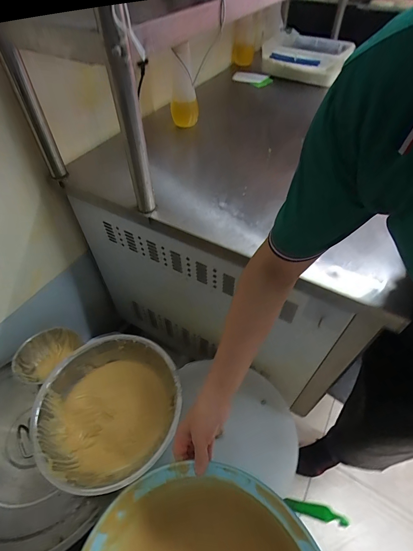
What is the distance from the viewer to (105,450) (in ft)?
2.172

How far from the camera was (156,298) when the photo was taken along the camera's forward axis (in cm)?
92.3

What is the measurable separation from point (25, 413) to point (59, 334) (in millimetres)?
208

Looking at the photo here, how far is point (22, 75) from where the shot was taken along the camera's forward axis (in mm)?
587

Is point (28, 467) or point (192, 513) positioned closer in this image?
point (192, 513)

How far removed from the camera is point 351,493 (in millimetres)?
1006

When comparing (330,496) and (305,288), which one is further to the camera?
(330,496)

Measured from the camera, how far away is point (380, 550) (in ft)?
3.035

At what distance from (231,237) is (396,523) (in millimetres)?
1135

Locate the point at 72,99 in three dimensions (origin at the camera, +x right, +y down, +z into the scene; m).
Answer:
(-0.290, -0.381, 0.636)

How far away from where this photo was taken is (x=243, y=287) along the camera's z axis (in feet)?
1.441

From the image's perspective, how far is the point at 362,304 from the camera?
0.498m

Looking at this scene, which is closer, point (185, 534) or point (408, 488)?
point (185, 534)

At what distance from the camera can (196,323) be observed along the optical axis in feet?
2.872

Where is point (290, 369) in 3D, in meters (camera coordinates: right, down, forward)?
(0.218, 0.245, 0.765)

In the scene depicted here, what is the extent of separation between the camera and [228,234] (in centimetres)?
57.7

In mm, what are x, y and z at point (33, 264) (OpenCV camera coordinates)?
(-531, -32, 904)

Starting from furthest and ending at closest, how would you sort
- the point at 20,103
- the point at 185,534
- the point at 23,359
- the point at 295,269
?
the point at 23,359 → the point at 20,103 → the point at 185,534 → the point at 295,269

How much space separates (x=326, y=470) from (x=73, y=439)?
0.864 m

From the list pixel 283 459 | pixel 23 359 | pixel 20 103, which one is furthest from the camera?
pixel 23 359

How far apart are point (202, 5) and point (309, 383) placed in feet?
2.908

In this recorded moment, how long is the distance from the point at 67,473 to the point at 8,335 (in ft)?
1.553

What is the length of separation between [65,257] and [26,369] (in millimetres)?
349
